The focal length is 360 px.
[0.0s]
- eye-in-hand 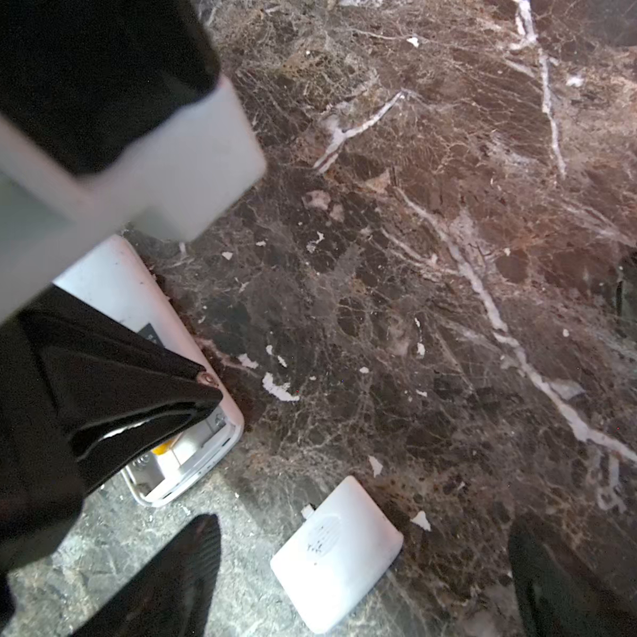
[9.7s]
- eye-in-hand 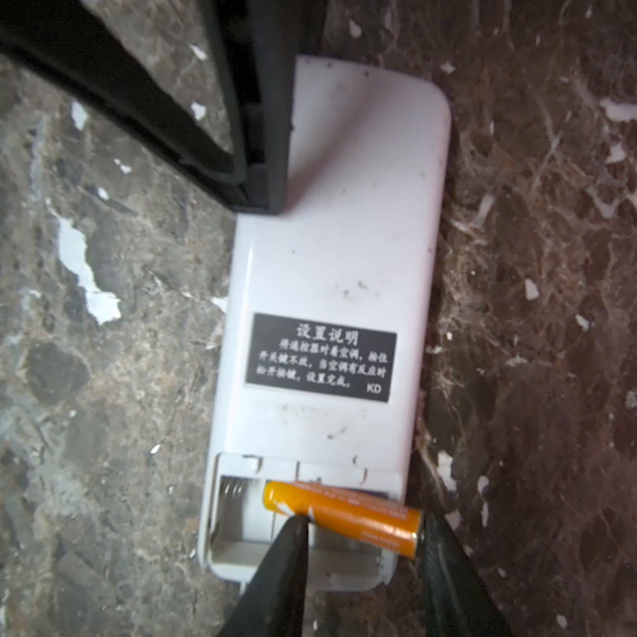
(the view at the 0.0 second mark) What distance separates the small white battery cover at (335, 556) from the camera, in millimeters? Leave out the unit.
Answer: 147
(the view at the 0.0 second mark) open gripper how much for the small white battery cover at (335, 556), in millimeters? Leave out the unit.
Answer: 50
